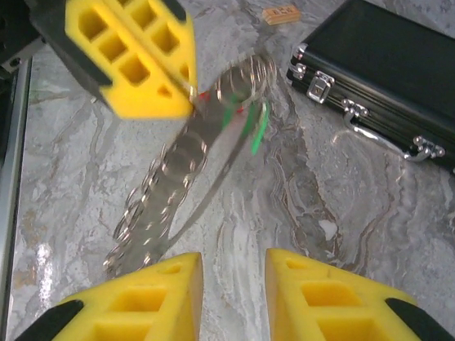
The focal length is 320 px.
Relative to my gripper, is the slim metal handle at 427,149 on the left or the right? Should be right.
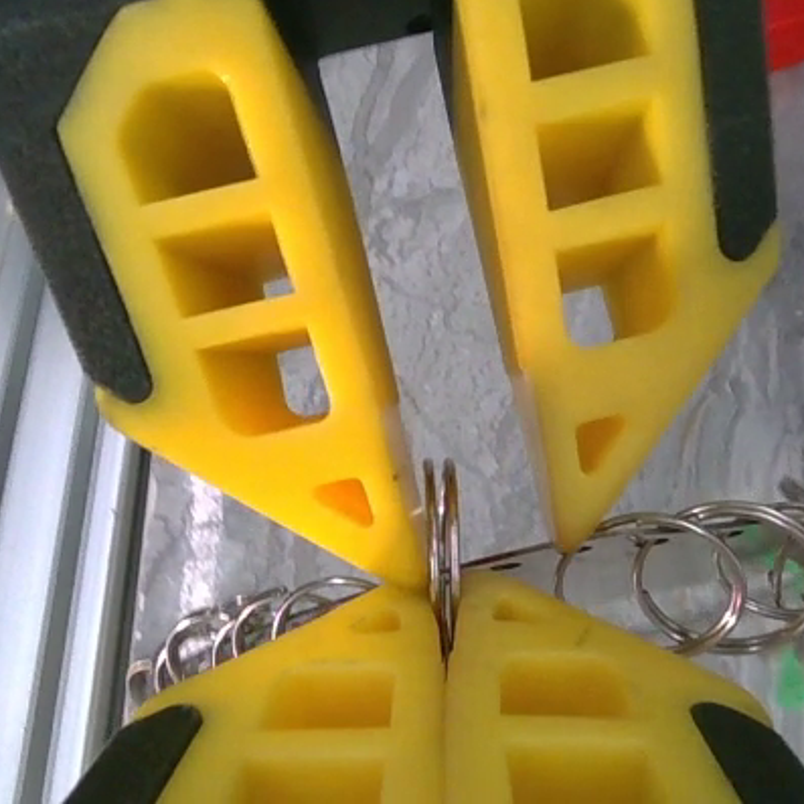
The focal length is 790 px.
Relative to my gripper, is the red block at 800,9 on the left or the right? Should be right.
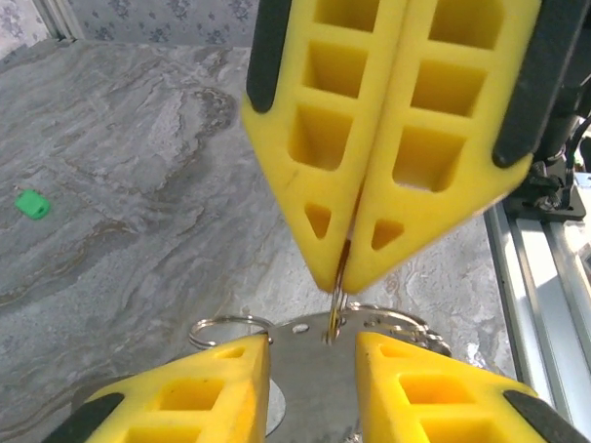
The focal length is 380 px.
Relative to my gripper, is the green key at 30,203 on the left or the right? Should be left.
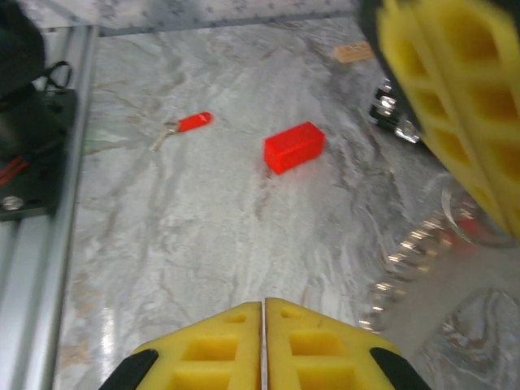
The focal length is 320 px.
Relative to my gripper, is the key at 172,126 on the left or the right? Should be left.
